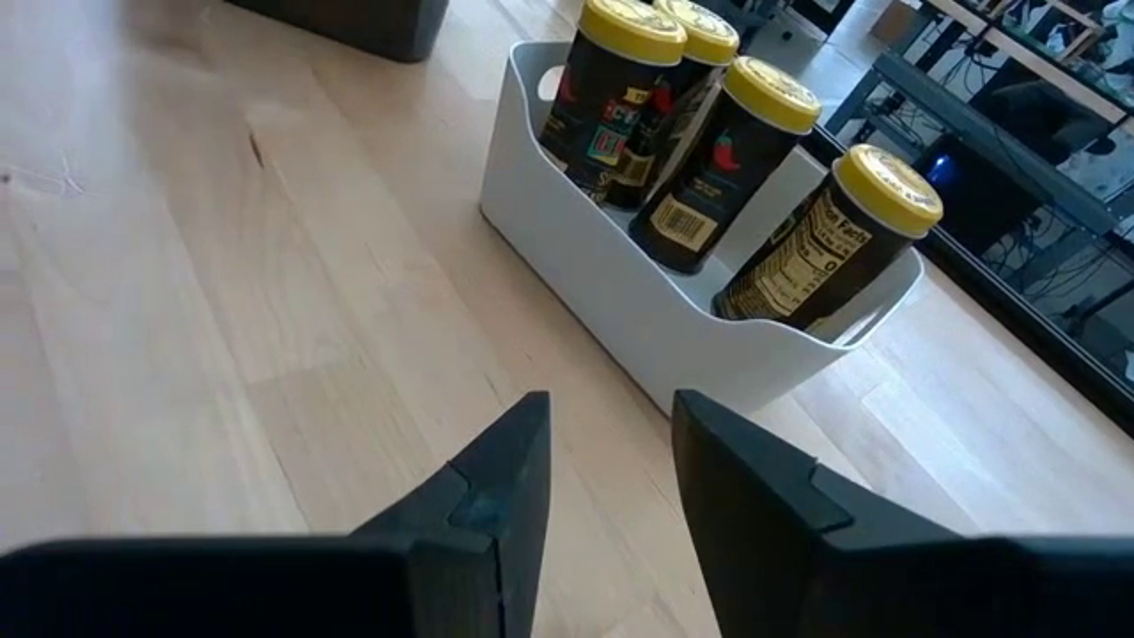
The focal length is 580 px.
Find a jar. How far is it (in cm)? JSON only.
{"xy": [872, 210], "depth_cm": 23.9}
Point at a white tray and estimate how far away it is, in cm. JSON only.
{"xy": [737, 360], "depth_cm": 22.0}
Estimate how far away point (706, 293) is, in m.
0.325
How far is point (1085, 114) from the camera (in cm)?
248.5
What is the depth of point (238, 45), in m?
0.326
